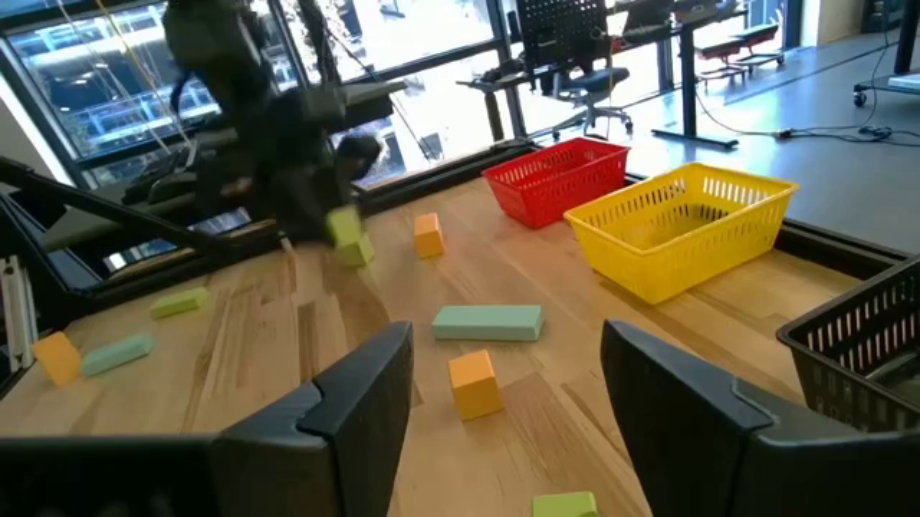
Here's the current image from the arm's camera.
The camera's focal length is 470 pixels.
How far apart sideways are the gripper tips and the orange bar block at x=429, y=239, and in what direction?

left: 5.8 cm

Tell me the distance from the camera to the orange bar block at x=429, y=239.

~53.5 cm

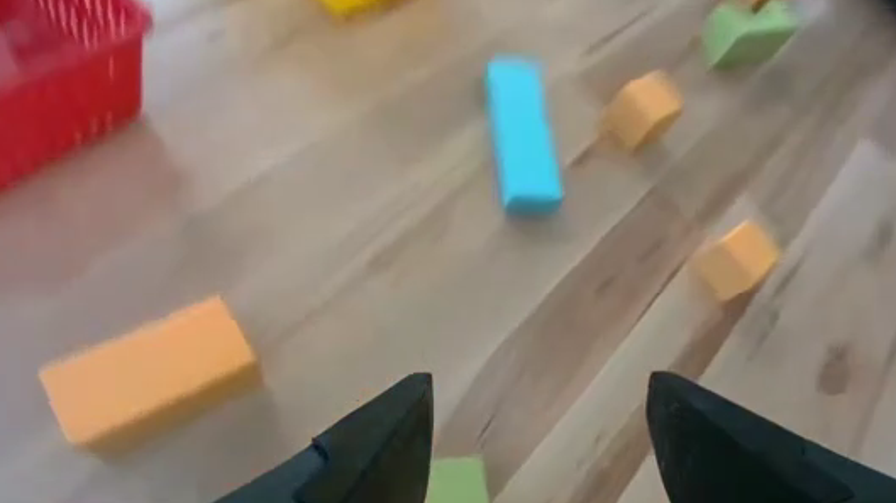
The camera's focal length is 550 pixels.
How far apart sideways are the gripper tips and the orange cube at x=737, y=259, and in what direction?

right: 11.5 cm

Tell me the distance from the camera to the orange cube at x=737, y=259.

~28.8 cm

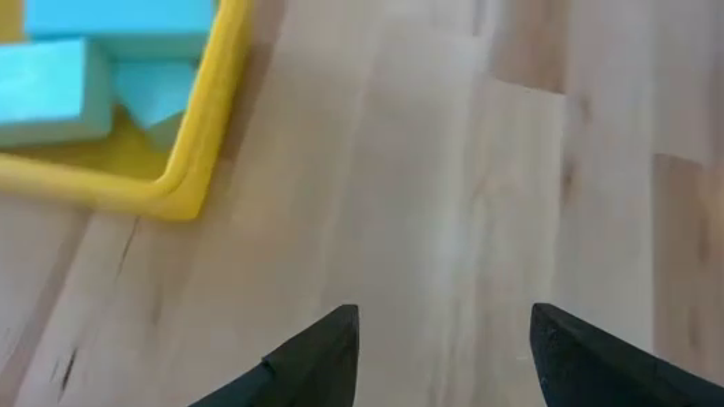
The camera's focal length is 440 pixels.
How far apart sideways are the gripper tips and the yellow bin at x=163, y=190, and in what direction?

left: 7.3 cm

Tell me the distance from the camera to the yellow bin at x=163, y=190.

~11.2 cm

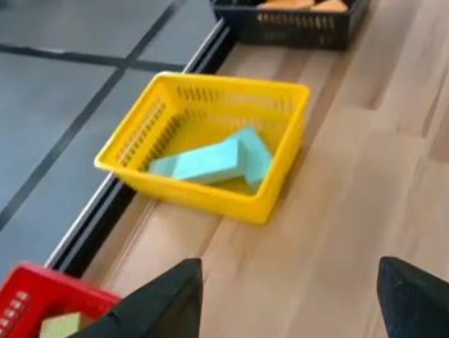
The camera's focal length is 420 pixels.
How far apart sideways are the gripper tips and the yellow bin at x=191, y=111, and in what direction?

left: 7.6 cm

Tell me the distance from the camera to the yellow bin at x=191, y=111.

~40.4 cm

